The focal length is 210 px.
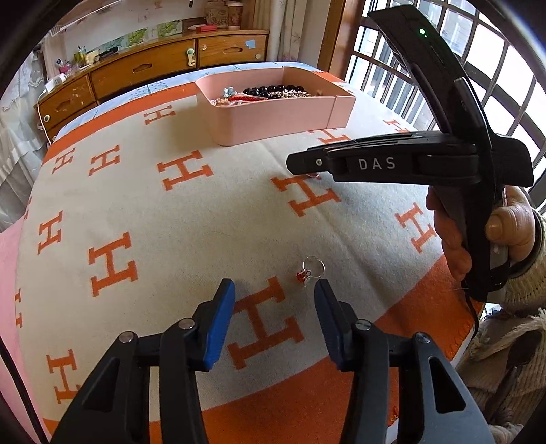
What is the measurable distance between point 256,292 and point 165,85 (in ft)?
1.45

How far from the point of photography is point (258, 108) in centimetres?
17.8

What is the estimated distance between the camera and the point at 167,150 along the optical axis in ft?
0.64

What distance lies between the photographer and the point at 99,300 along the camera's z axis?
0.359 ft

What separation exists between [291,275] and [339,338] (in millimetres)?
69

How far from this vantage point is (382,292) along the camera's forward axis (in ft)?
0.44

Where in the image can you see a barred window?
(457, 33)

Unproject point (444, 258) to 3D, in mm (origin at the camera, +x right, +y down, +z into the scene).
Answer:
(173, 26, 156)

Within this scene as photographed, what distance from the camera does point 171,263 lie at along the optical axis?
5.24 inches

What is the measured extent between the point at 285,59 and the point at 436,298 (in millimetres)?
1144

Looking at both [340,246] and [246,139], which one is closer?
[340,246]

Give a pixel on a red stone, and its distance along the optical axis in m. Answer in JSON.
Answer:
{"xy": [311, 270], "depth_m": 0.140}

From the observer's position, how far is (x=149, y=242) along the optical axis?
0.455 ft

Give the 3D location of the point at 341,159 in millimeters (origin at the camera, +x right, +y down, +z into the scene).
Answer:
(38, -40, 106)

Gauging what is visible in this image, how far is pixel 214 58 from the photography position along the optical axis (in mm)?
691

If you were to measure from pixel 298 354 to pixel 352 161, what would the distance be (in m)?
0.11

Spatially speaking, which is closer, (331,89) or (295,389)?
(295,389)

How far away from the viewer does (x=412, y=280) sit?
0.14m
